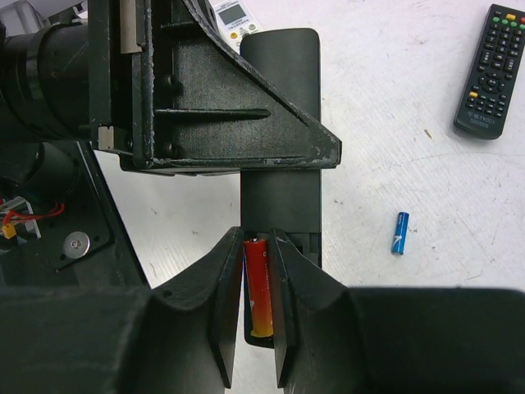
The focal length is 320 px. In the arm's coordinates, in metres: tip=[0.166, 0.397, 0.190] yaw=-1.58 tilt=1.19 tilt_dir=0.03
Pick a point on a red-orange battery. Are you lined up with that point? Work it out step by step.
Red-orange battery: pixel (256, 248)
Where the gripper would land if lowered vertically: (254, 236)
Offset right in the image: about 0.002 m
Offset up in the image: about -0.007 m
Image right, in the arm's axes = (cos(yaw), sin(yaw)) = (cos(-1.58), sin(-1.58)) = (-0.009, -1.000)
Image up, in the arm's axes = (-sin(yaw), cos(yaw)) = (1.000, -0.009)
Move = offset right * image right + offset up * image up = 0.002 * (-0.009, -1.000) + (-0.007) * (1.000, -0.009) = (-0.007, -0.002) m
New position = tip + move = (0.166, 0.397) + (-0.007, -0.002) = (0.159, 0.395) m
Length of the move = sqrt((-0.007)^2 + (-0.002)^2) = 0.007 m
Lined up (within 0.02 m)? 0.007 < 0.02, so yes
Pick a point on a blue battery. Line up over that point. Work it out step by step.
Blue battery: pixel (398, 245)
Where the gripper would land if lowered vertically: (254, 236)
Offset right in the image: about 0.126 m
Offset up in the image: about 0.025 m, after correcting for the viewing angle (in raw pixels, the point is below the landing spot)
Image right, in the arm's axes = (cos(yaw), sin(yaw)) = (cos(-1.58), sin(-1.58)) = (-0.009, -1.000)
Image up, in the arm's axes = (-sin(yaw), cos(yaw)) = (1.000, -0.009)
Move = offset right * image right + offset up * image up = 0.126 * (-0.009, -1.000) + 0.025 * (1.000, -0.009) = (0.024, -0.126) m
New position = tip + move = (0.166, 0.397) + (0.024, -0.126) = (0.190, 0.271) m
Length of the move = sqrt(0.024^2 + (-0.126)^2) = 0.128 m
Lined up before the move (within 0.02 m)? 0.128 >= 0.02, so no
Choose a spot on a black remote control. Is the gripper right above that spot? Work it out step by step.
Black remote control: pixel (486, 98)
Where the gripper would land if lowered vertically: (254, 236)
Offset right in the image: about 0.231 m
Offset up in the image: about 0.178 m
Image right, in the arm's axes = (cos(yaw), sin(yaw)) = (cos(-1.58), sin(-1.58)) = (-0.009, -1.000)
Image up, in the arm's axes = (-sin(yaw), cos(yaw)) = (1.000, -0.009)
Move = offset right * image right + offset up * image up = 0.231 * (-0.009, -1.000) + 0.178 * (1.000, -0.009) = (0.176, -0.233) m
New position = tip + move = (0.166, 0.397) + (0.176, -0.233) = (0.342, 0.164) m
Length of the move = sqrt(0.176^2 + (-0.233)^2) = 0.292 m
Lined up (within 0.02 m)? 0.292 >= 0.02, so no
